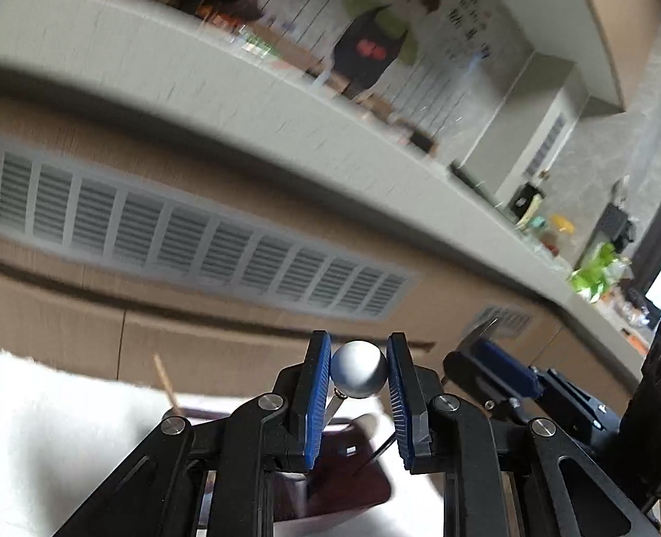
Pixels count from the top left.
> The grey vent at (146, 232) is how far from the camera, in cm? Leave out the unit.
21.5
> The maroon utensil holder at (356, 494) is how far from the camera, in cm? Leave out the unit.
23.4
> The spot at pixel (103, 362) is how far from the camera, in cm? Leave out the unit.
26.4
